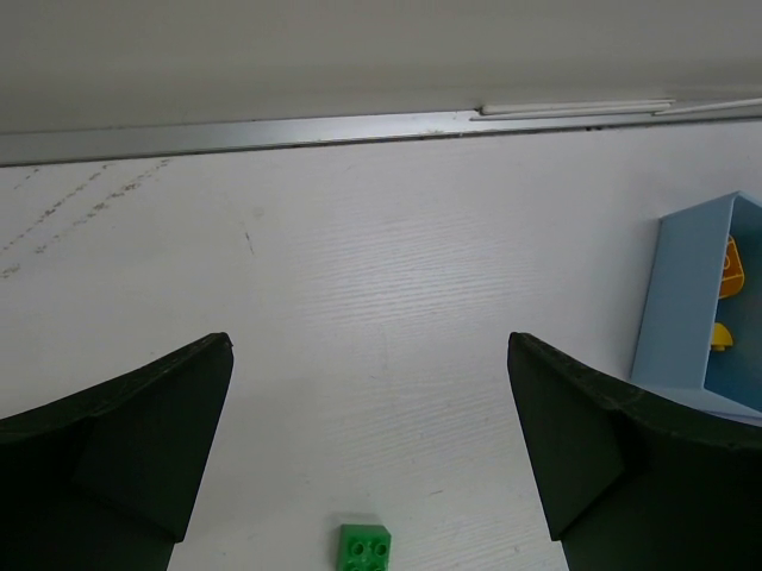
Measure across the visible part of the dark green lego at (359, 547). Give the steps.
Actual size ≈ 3.4 cm
Opposite edges: (339, 547), (389, 547)
Size in the image = 389 − 339 = 50 px
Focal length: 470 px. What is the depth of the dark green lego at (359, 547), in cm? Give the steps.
Depth = focal length × actual size ÷ size in the image = 470 × 3.4 ÷ 50 = 32.0 cm
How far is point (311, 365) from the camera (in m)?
0.33
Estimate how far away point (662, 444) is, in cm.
6.8
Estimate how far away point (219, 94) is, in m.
0.31
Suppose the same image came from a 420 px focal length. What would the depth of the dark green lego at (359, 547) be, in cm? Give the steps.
Depth = focal length × actual size ÷ size in the image = 420 × 3.4 ÷ 50 = 28.6 cm
